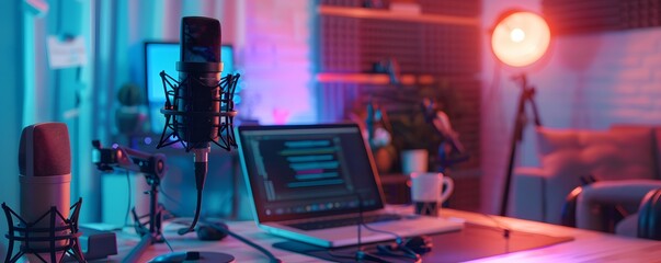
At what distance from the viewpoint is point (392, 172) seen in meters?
4.46

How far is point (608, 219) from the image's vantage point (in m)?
2.82

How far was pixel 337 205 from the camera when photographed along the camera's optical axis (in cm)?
196

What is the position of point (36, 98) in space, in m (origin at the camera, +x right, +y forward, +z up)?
(-1.08, 2.74, 0.12)

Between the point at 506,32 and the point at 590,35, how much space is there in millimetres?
709

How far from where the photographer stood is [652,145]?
383 cm

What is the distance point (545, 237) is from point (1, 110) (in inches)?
48.4

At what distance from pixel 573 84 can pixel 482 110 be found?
793 millimetres

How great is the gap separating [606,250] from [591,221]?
1.17 metres

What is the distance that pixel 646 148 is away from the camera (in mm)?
3816

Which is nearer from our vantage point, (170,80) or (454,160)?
(170,80)

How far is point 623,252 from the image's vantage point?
1569 mm

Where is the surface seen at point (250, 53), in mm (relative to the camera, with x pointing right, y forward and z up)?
(-446, 4141, 437)

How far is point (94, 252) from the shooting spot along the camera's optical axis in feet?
4.81

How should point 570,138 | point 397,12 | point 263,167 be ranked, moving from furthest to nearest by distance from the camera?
point 397,12
point 570,138
point 263,167

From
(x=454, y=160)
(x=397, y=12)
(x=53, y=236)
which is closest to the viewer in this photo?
(x=53, y=236)

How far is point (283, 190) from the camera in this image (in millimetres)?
1898

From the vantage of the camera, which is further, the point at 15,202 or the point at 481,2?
the point at 481,2

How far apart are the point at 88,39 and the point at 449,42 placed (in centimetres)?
261

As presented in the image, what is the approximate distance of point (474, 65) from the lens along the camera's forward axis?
5188 millimetres

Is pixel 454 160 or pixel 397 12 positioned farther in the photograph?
pixel 397 12

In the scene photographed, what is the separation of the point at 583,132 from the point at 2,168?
325 centimetres

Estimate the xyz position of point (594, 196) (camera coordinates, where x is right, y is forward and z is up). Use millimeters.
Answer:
(962, 2705, -238)
